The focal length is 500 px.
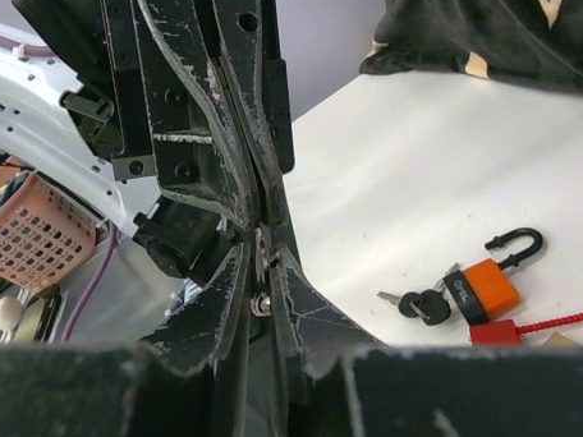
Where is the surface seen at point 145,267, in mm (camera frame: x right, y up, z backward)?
(-223, -75, -754)

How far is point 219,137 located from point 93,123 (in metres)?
0.211

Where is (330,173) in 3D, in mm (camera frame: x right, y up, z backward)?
(48, 57, -630)

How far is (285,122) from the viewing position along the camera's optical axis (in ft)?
0.601

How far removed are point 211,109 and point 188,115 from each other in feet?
0.150

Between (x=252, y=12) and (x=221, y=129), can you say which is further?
(x=252, y=12)

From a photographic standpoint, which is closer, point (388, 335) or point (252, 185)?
point (252, 185)

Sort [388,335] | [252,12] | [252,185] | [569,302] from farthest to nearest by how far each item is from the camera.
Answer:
[388,335] > [569,302] > [252,12] > [252,185]

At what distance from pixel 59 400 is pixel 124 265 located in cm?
81.3

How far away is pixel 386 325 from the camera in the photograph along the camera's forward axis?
0.440 metres

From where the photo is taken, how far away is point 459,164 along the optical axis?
0.509 meters

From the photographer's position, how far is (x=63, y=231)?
838 millimetres

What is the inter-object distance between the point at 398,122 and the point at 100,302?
1.717ft

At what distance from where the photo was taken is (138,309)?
694 millimetres

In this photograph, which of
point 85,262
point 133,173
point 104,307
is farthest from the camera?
point 85,262

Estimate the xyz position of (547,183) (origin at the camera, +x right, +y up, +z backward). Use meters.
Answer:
(0.218, 0.030, -0.434)

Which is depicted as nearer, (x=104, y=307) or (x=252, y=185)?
(x=252, y=185)

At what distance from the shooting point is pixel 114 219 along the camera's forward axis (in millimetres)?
488

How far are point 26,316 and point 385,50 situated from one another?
2.503 ft

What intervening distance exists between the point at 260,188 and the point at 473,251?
34.0cm

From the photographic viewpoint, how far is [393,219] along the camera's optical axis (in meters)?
0.515

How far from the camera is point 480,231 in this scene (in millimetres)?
444

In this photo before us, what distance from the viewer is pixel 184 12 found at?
170 millimetres
